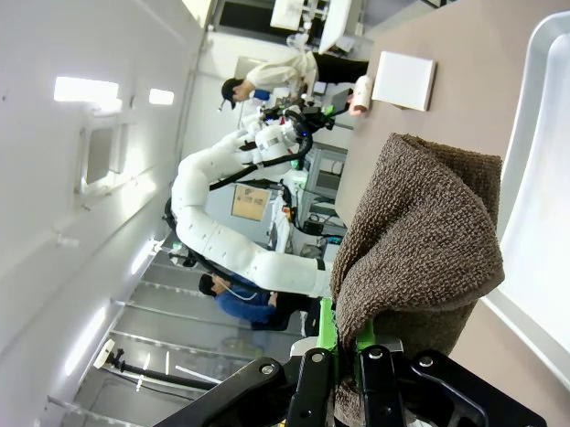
Would the surface at column 149, row 192 be farther from the viewpoint than the surface at column 75, row 125? (yes/no)
Answer:
Yes
i need the depth for the surface at column 34, row 55
Answer:
1.55 m
distance from the surface at column 34, row 55 to the surface at column 480, row 38?
Answer:
2.36 m
Tell me if the surface at column 61, row 197 is nearer to the camera than 1 m. (yes/no)
Answer:
No
Calculate the distance from the surface at column 75, row 125 to the surface at column 61, row 197.
Answer:
0.60 m
Quick sanity check: the surface at column 45, row 269 more than 1 m out from the camera? (yes/no)
Answer:
Yes
I'd like the distance from the camera to the surface at column 480, row 38.
Answer:
0.42 m
Estimate the true distance between the surface at column 149, row 192 and the surface at column 45, row 269.
Answer:
2.34 m
